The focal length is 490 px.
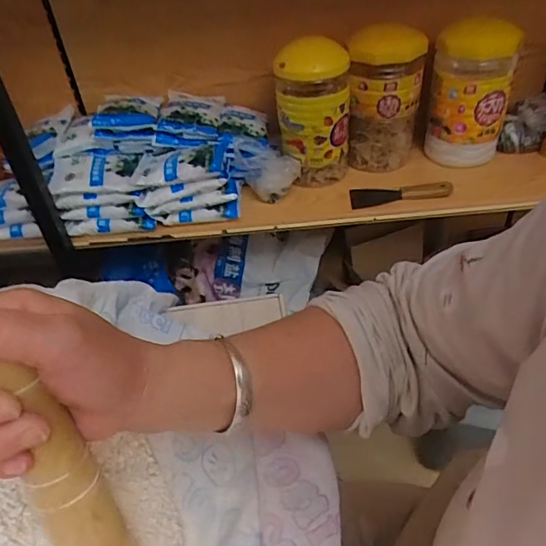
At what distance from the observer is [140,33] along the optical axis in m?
1.124

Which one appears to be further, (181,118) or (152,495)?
(181,118)

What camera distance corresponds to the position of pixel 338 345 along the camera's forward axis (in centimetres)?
32.0

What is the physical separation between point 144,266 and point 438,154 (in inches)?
26.99

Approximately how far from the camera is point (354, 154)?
99.0 centimetres

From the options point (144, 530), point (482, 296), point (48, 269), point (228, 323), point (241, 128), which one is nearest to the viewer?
point (482, 296)

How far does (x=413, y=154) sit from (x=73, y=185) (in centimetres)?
65.7

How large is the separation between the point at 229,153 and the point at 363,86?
0.271 meters

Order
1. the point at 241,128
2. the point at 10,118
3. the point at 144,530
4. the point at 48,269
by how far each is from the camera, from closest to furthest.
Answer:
the point at 144,530 < the point at 10,118 < the point at 48,269 < the point at 241,128

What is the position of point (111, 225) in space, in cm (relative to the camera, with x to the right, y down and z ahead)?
(-29.4, -8.6, 89.2)

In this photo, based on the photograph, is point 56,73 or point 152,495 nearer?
point 152,495

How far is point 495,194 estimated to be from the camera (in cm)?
92.2

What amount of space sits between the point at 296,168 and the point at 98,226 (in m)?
0.377

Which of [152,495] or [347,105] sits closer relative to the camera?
[152,495]

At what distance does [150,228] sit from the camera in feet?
2.938

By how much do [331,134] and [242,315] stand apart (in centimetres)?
52.1

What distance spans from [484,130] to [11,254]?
901 mm

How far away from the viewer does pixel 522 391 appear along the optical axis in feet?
0.769

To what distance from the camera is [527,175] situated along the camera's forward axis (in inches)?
37.41

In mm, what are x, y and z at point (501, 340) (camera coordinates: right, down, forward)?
(120, 35, 257)

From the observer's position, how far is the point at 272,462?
0.346 metres

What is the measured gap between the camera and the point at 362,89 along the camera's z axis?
0.892 m

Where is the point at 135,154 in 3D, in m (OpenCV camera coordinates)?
(-0.260, -0.225, 0.929)
